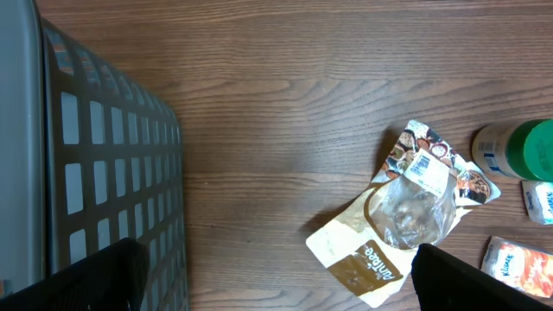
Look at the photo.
Q: Suppose the lens faces south horizontally: is the green-lidded jar more to the east or west of the image centre?
A: west
Q: Sweeping right in the camera image, does the gripper travel away from or toward the green-lidded jar?
A: toward
